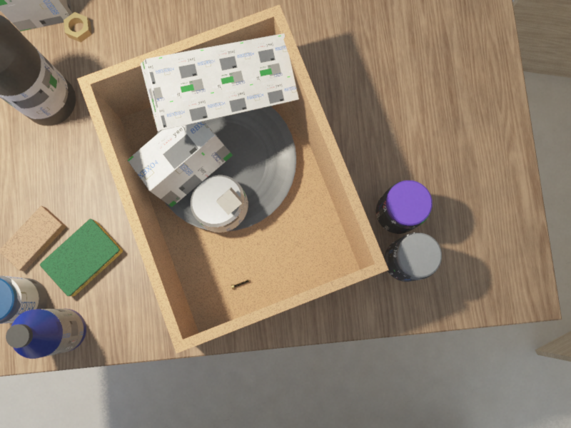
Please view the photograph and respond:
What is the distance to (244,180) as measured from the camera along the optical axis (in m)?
1.041

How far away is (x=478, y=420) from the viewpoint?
5.443 ft

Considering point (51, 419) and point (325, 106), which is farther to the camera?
point (51, 419)

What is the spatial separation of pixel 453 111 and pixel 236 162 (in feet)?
1.203

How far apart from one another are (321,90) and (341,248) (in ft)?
0.868

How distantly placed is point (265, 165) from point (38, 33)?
1.451 ft

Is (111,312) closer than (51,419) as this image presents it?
Yes

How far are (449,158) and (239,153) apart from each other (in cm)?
34.2

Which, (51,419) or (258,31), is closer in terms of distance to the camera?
(258,31)

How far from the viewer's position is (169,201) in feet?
3.233

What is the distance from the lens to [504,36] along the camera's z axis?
42.64 inches

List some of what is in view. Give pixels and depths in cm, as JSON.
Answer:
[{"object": "nut", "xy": [73, 21], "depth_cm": 107.3}, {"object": "jar", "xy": [404, 207], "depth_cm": 94.1}]

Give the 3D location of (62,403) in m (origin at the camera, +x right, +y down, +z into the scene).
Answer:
(-0.573, 0.487, 1.661)

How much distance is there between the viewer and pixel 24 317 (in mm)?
875

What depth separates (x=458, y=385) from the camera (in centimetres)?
167.1

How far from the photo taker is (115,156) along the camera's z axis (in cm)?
87.9

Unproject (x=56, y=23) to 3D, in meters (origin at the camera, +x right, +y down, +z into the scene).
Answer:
(-0.383, -0.318, 1.082)

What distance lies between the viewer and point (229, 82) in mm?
877
